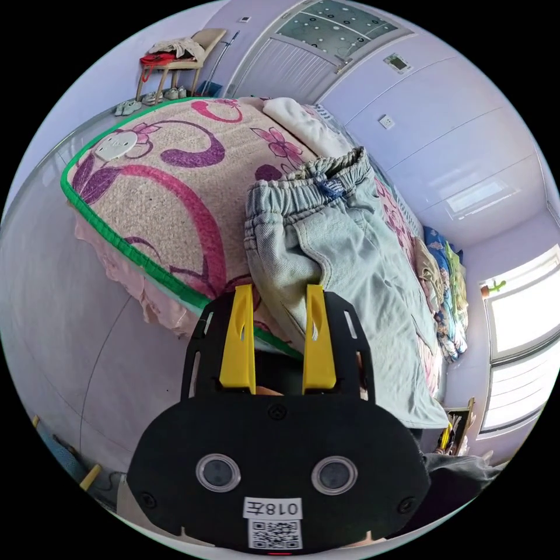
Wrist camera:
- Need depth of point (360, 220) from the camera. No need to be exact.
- 32 centimeters
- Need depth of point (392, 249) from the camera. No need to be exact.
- 52 centimeters
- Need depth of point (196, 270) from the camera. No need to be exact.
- 18 centimeters
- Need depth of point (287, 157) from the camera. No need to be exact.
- 33 centimeters
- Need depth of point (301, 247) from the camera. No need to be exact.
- 20 centimeters
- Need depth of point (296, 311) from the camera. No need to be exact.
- 19 centimeters
